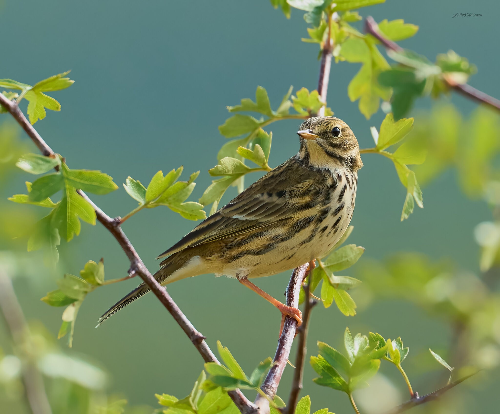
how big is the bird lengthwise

Best guess, 14.1 centimetres.

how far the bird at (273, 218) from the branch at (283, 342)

I get 7.6 centimetres.

